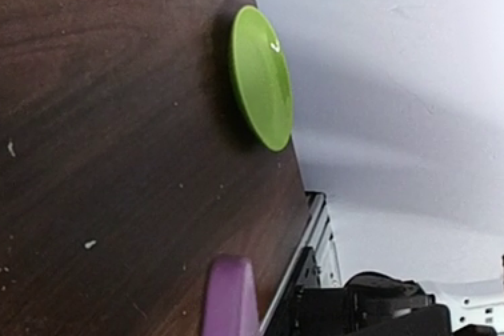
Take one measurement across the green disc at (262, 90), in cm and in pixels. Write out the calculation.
Physical span ≈ 15.1 cm
Edge pixels: (242, 6), (278, 151)
Span in pixels = √((278 - 242)² + (151 - 6)²) = 149 px
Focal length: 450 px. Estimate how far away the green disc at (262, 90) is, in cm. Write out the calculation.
Distance = focal length × physical span / span in pixels = 450 × 15.1 / 149 = 45.6 cm
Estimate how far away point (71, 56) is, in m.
0.23
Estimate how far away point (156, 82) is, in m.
0.30
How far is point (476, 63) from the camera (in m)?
0.49
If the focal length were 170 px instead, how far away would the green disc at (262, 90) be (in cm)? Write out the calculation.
Distance = focal length × physical span / span in pixels = 170 × 15.1 / 149 = 17.2 cm
